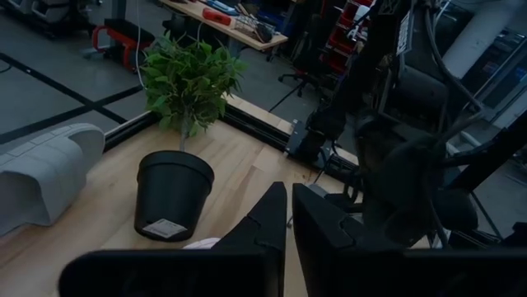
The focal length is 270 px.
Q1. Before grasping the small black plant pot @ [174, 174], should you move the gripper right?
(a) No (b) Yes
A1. a

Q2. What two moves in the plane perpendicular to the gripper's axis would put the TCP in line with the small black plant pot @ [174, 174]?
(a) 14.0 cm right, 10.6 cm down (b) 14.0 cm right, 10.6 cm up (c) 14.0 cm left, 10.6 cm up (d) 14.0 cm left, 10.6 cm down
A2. d

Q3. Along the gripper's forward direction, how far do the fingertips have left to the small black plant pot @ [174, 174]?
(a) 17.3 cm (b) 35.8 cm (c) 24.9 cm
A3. c

